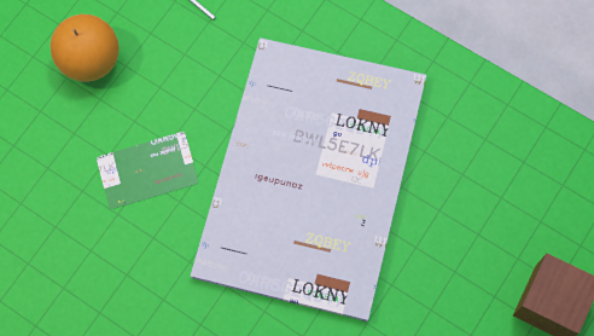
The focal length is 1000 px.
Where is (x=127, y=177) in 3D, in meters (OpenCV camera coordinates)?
(-0.159, 0.008, 0.938)

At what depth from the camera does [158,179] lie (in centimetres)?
93.6

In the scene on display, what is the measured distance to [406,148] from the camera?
92.5 cm

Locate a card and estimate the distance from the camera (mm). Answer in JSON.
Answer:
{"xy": [146, 171], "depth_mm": 939}

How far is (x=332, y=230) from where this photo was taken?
0.905m

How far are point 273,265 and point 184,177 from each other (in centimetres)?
12.2

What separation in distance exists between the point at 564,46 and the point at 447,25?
7.53 inches

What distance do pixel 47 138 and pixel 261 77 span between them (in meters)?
0.211

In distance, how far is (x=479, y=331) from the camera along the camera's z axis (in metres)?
0.882

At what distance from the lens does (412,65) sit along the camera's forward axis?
961 millimetres

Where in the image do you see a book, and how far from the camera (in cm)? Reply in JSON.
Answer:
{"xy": [310, 179], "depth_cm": 92.0}

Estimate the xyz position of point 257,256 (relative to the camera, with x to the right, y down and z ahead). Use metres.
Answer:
(-0.035, 0.080, 0.900)

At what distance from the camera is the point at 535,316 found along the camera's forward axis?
84.5 centimetres

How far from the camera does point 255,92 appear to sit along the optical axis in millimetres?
948

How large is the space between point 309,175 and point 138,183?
0.161m

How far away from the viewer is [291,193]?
917 millimetres
